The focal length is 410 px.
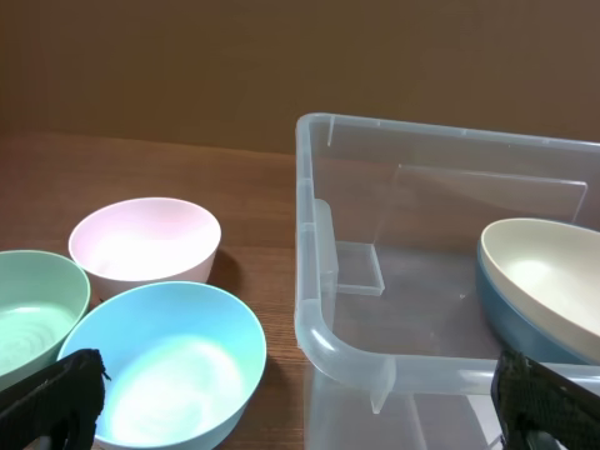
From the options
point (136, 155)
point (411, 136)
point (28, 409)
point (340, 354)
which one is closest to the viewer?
point (28, 409)

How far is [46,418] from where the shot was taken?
0.246 ft

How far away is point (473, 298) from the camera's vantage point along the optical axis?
1.239ft

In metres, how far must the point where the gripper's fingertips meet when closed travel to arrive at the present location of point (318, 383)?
0.088

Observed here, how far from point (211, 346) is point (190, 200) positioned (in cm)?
22.6

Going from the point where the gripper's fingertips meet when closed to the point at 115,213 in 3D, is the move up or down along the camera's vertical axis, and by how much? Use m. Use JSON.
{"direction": "up", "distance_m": 0.044}

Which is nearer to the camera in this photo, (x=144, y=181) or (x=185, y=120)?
(x=144, y=181)

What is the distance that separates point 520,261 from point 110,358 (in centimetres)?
35.7

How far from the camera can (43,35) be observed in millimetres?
529

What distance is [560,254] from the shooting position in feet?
1.279

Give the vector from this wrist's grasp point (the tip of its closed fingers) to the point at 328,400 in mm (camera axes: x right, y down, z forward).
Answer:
(13, 44, 84)

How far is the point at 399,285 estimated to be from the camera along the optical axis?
38.1 centimetres

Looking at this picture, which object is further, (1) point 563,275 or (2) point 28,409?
(1) point 563,275

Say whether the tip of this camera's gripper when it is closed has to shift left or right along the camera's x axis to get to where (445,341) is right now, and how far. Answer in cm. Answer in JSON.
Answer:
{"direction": "right", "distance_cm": 11.9}

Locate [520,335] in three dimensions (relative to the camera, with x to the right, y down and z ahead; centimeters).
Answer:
(16.0, 8.0, 29.1)

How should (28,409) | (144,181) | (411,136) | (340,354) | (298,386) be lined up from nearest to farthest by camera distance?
(28,409)
(340,354)
(298,386)
(411,136)
(144,181)

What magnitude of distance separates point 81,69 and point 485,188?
534 millimetres

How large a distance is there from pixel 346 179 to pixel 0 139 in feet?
1.649

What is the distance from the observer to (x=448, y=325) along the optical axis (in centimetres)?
34.3

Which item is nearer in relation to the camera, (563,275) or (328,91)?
(563,275)

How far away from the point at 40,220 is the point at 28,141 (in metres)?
0.219

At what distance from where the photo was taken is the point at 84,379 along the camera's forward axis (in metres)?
0.087

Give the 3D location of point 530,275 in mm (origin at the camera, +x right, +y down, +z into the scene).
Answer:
(217, 48, 379)

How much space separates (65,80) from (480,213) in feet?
1.846

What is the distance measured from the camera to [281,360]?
0.298 metres

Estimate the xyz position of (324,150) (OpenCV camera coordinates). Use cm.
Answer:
(2.2, -6.8, 37.1)

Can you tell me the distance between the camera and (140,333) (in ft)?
0.941
